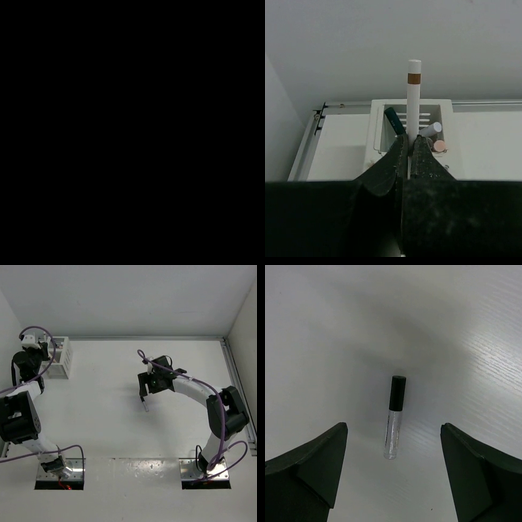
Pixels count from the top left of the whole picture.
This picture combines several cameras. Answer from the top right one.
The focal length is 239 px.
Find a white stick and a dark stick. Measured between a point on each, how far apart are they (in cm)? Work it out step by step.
White stick: pixel (414, 96), depth ≈ 13.3 cm
Dark stick: pixel (394, 120), depth ≈ 30.6 cm
Gap in the image plane ≈ 3.9 cm
Depth gap = 30.6 − 13.3 = 17.3 cm
Straight-line distance = √(gap in the image plane² + depth gap²) = √(3.9² + 17.3²) = 17.7 cm
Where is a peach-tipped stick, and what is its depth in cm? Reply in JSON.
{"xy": [439, 146], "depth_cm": 26.3}
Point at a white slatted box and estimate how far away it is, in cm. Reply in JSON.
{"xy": [376, 129], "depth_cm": 28.5}
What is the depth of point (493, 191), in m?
0.034
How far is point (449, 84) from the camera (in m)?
0.522
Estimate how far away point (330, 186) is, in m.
0.036
